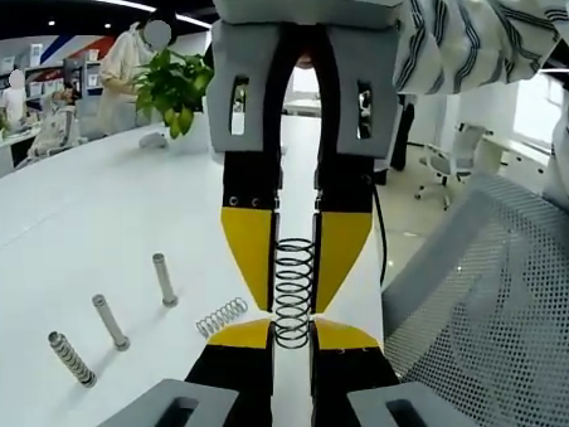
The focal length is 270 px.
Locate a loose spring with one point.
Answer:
(222,318)

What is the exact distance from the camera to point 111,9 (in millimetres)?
3356

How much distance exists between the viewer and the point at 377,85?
9.7cm

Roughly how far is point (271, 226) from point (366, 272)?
0.239 m

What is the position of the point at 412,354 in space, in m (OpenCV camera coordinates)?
(0.121, 0.139, 0.211)

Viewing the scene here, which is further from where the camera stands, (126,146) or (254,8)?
(126,146)

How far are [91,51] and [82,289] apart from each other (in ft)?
19.689

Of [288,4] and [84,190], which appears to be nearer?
[288,4]

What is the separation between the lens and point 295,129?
125.5cm

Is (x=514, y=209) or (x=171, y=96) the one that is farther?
(x=171, y=96)

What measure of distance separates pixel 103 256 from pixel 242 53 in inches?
12.92

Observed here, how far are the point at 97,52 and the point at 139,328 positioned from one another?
6.162 m

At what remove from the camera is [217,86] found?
10.0cm

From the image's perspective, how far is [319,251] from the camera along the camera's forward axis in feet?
0.339

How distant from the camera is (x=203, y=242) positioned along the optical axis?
352 millimetres

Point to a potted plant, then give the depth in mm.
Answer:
[174, 87], 630 mm

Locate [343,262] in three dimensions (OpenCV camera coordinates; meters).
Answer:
(0.023, 0.020, 0.104)

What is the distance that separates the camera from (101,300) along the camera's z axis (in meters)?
0.163

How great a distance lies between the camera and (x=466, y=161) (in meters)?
2.146

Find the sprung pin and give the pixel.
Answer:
(71, 359)
